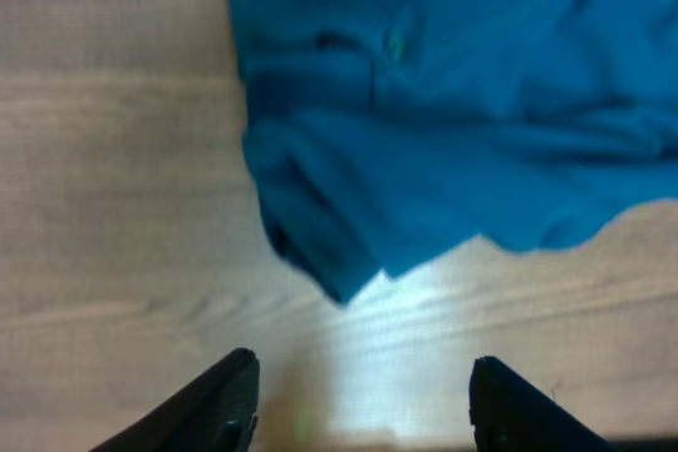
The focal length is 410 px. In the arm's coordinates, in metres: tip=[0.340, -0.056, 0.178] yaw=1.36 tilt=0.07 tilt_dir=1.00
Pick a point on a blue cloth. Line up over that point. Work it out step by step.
Blue cloth: at (499, 118)
Spot straight below the gripper: (347, 147)
Gap right in the picture ~ 0.097 m
Gap up in the picture ~ 0.016 m
Picture right, in the arm's axes = (cos(yaw), sin(yaw)) = (cos(1.36), sin(1.36)) = (0.209, 0.978)
Picture up, in the arm's axes = (-sin(yaw), cos(yaw)) = (-0.978, 0.209)
Move = gap right * picture right + gap up * picture up = 0.097 * (0.209, 0.978) + 0.016 * (-0.978, 0.209) = (0.005, 0.098) m
Goal = tip + move = (0.340, -0.056) + (0.005, 0.098) = (0.345, 0.042) m
Length of the move = sqrt(0.005**2 + 0.098**2) = 0.098 m
Lined up before moving (within 0.02 m)? 0.098 >= 0.02, so no
